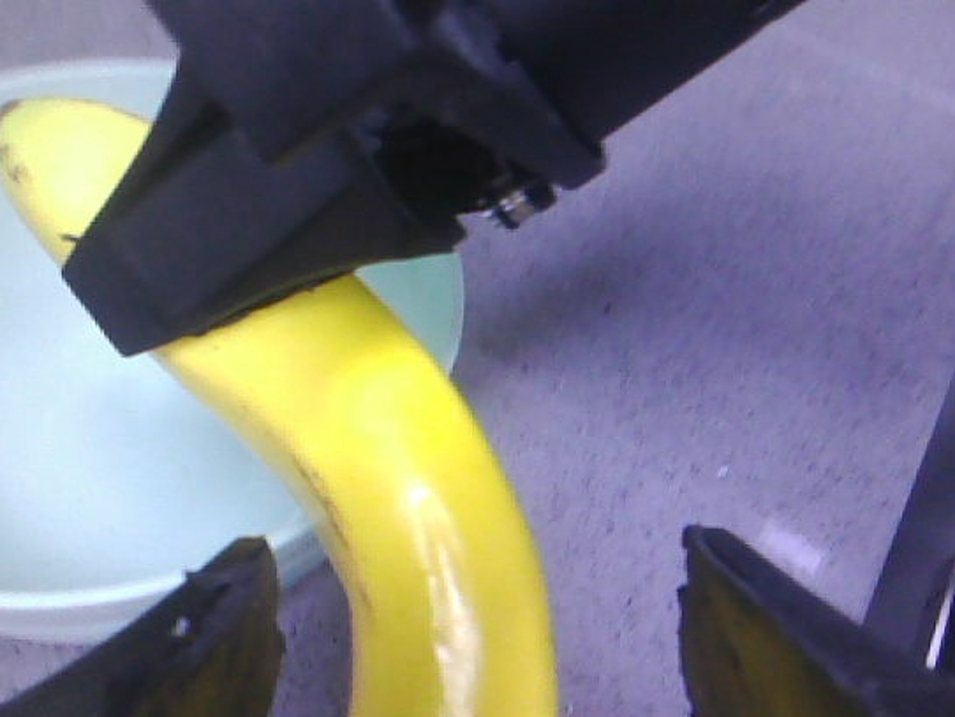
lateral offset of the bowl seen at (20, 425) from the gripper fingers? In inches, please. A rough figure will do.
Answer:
6 in left.
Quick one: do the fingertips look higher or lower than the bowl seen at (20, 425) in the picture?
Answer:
In the picture, the fingertips appear lower than the bowl seen at (20, 425).
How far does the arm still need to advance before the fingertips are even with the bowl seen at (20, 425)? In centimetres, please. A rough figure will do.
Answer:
The bowl seen at (20, 425) is 18 cm ahead.
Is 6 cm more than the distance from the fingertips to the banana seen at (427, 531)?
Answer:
yes
